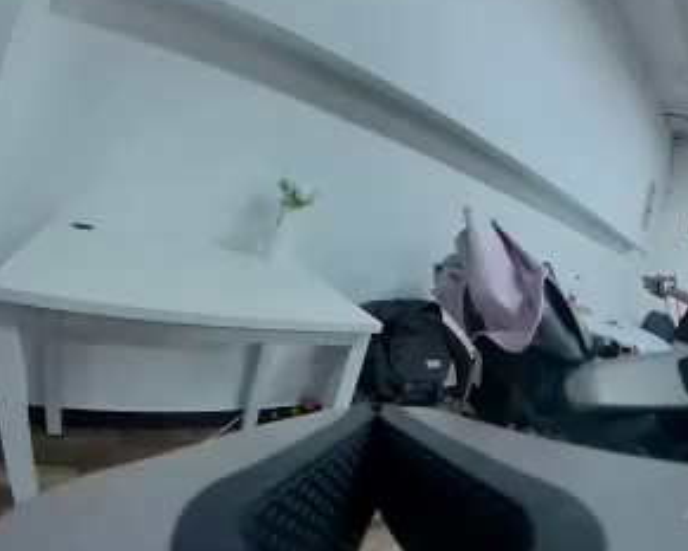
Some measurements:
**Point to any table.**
(173, 282)

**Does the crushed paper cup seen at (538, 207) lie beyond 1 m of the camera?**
can't see any crushed paper cup

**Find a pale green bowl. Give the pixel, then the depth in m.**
not found

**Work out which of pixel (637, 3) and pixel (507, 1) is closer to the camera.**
pixel (507, 1)

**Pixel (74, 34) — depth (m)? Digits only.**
0.748

